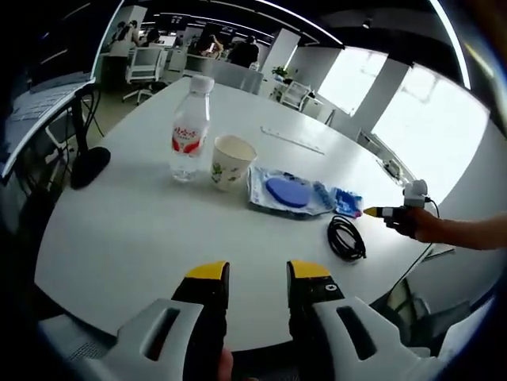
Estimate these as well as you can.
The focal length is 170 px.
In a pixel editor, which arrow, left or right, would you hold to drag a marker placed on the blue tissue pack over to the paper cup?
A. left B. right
A
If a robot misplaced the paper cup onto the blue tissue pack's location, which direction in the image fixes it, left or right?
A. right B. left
B
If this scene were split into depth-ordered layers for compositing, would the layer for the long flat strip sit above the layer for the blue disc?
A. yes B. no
B
